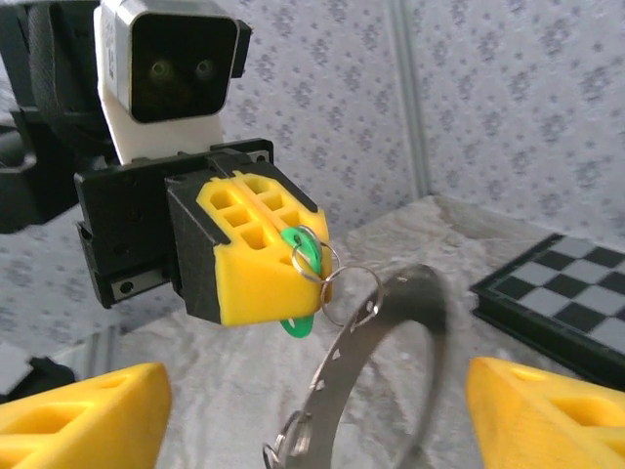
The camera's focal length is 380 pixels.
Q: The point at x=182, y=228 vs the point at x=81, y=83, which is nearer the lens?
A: The point at x=182, y=228 sits closer.
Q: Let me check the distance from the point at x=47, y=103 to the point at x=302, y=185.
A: About 62.4 centimeters apart.
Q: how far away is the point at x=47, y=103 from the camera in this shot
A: Around 19.4 centimeters.
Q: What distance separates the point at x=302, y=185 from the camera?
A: Somewhere near 80.7 centimeters.
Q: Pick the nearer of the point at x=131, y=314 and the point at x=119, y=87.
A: That would be the point at x=119, y=87.
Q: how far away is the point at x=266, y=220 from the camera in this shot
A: Depth: 14.5 centimeters.
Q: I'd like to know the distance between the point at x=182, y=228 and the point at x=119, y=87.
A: Close to 5.5 centimeters.
